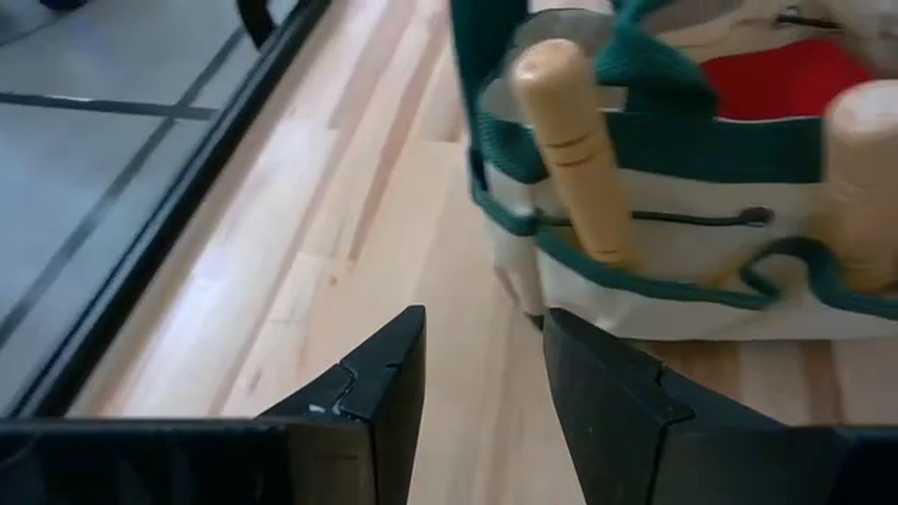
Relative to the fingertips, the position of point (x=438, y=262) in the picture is higher.
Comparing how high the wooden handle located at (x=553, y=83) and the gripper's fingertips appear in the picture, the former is higher.
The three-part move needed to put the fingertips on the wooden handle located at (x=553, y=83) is 1.5 centimetres to the right, 5.7 centimetres up and 2.2 centimetres forward.
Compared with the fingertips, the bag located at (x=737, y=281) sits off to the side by 9.6 centimetres to the right.
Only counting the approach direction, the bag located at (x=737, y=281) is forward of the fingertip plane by 5.9 centimetres.
